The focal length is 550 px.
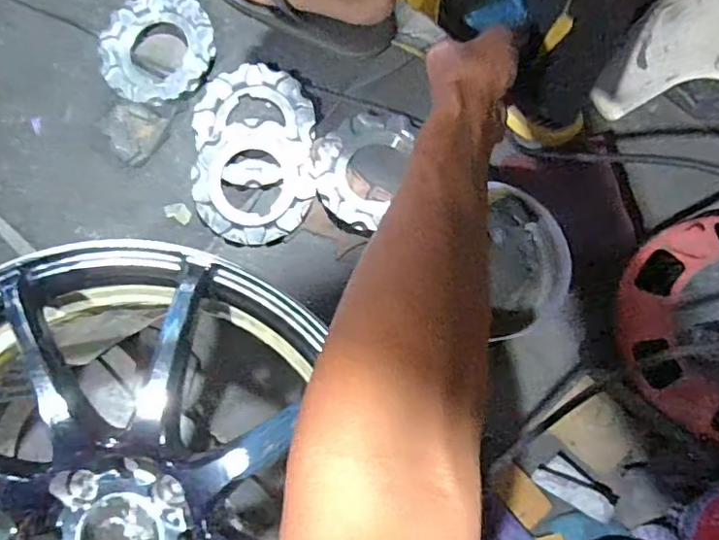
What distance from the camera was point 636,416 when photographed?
567 millimetres

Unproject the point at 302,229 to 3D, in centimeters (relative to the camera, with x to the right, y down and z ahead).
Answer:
(-6.4, -4.4, 60.2)

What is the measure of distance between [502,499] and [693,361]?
223 mm

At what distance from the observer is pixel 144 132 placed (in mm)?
628

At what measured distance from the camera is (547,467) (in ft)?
1.855

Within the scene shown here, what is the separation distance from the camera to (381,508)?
0.611 feet

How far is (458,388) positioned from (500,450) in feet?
1.236

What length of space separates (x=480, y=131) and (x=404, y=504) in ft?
0.788

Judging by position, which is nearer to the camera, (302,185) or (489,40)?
(489,40)

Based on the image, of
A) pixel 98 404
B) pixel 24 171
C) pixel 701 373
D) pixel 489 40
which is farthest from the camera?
pixel 24 171

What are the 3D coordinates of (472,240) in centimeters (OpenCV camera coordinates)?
(5.8, -1.5, 28.8)

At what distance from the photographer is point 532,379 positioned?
58.2 cm

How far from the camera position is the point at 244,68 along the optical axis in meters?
0.614

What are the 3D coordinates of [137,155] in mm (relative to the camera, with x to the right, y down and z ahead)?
(-254, -130, 616)

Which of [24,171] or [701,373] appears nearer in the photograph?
[701,373]

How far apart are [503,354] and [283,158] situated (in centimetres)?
31.7

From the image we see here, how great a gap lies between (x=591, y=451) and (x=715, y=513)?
0.110 meters

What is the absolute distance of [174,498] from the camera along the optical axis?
16.33 inches

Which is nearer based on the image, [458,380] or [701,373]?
[458,380]

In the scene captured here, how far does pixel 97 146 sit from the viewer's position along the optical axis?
24.32 inches

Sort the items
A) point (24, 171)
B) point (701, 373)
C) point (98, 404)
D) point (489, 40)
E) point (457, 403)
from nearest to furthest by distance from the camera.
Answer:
point (457, 403)
point (489, 40)
point (701, 373)
point (98, 404)
point (24, 171)

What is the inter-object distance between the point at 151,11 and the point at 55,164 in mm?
209

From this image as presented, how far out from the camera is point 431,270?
0.250 meters
